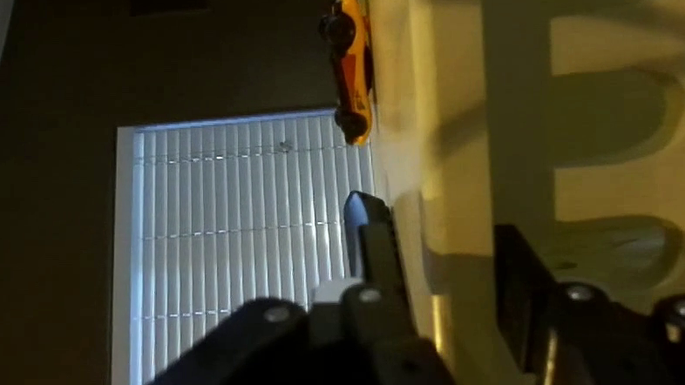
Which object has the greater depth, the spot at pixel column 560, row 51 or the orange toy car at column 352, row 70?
the orange toy car at column 352, row 70

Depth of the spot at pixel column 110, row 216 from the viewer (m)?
2.23 m

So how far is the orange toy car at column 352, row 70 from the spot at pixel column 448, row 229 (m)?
0.16 m

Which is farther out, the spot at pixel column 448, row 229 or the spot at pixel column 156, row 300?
the spot at pixel column 156, row 300

